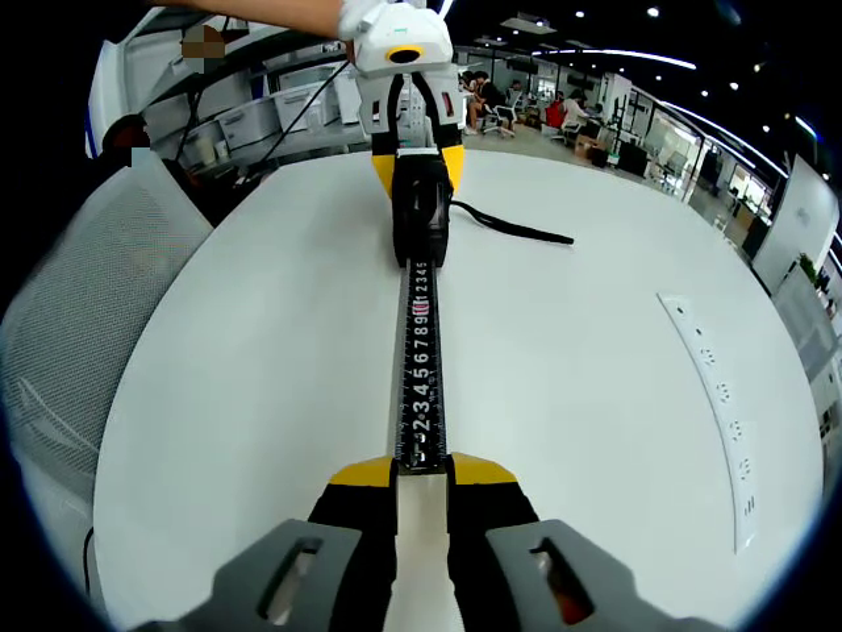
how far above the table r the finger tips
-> 1.6 cm
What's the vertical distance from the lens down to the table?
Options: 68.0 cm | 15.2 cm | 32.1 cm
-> 15.2 cm
